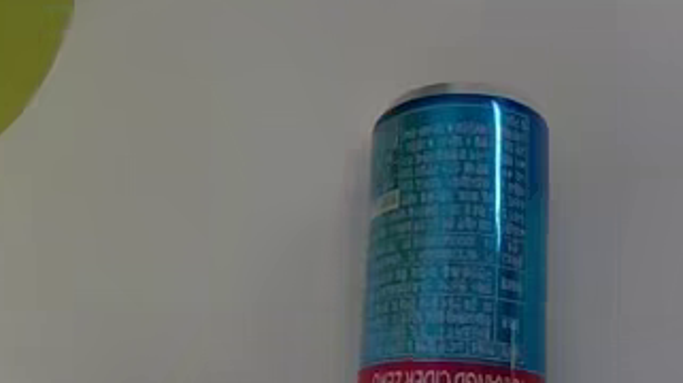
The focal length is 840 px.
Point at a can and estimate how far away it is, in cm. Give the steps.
Pixel: (450, 356)
Edges: (362, 333), (545, 340)
Apparent span = sqrt((545 - 362)**2 + (340 - 333)**2) = 183 px
Actual span ~ 4.9 cm
Distance = focal length * actual span / apparent span = 840 * 4.9 / 183 = 22.5 cm
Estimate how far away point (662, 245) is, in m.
0.254
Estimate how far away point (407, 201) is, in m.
0.229
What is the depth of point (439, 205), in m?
0.224
